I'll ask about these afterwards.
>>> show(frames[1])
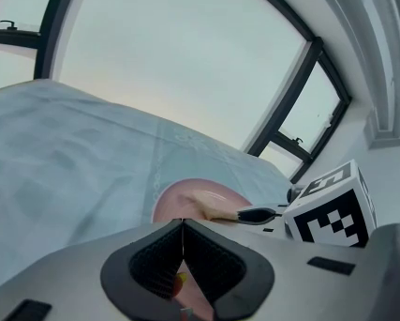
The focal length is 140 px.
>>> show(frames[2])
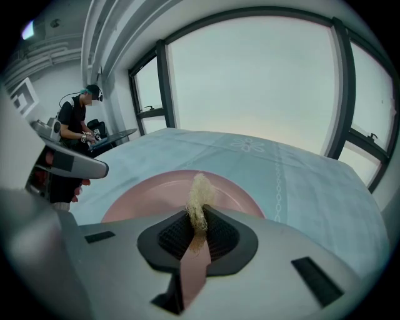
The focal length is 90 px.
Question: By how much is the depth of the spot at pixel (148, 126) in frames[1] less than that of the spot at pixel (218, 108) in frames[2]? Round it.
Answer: 14 inches.

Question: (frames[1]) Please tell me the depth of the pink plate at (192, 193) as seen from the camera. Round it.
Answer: 11 inches.

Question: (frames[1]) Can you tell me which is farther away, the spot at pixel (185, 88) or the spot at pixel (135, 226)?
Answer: The spot at pixel (185, 88).

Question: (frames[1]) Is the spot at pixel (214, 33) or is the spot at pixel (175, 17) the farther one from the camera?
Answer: The spot at pixel (214, 33).

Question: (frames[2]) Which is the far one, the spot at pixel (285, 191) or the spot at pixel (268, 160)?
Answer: The spot at pixel (268, 160).

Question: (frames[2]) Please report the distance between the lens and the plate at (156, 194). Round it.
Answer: 7 inches.

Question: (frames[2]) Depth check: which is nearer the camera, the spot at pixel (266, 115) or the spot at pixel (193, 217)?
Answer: The spot at pixel (193, 217).

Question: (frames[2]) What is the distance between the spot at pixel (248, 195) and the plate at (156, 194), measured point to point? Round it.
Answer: 7 inches.

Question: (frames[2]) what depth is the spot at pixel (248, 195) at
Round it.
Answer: 6 inches.

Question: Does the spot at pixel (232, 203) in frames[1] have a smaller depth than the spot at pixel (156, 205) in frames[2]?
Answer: No.

